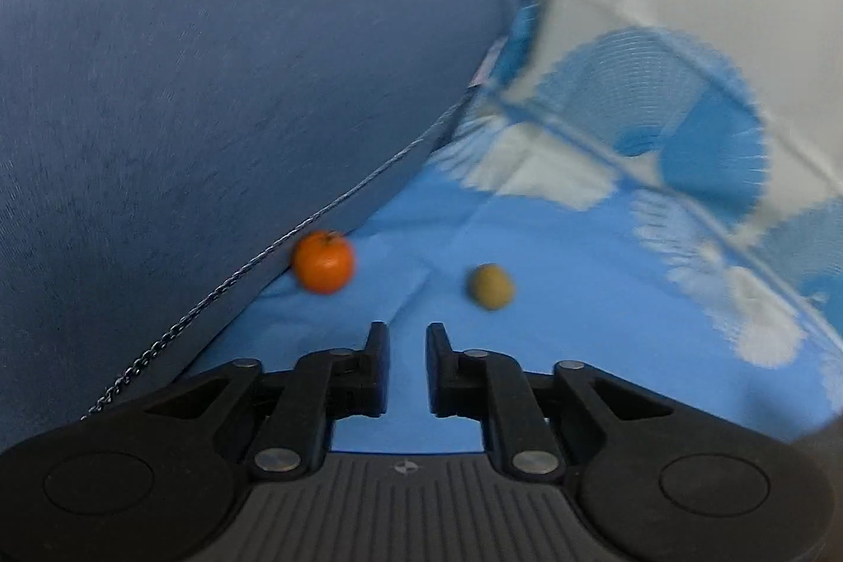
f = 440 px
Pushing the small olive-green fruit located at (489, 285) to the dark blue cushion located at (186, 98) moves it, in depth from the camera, closer
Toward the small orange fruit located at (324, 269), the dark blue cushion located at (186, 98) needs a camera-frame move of 3.0 centimeters right, 7.0 centimeters down and 11.5 centimeters forward.
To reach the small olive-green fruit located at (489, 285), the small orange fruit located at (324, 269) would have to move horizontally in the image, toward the right.
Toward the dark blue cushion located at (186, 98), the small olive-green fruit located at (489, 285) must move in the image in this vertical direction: up.
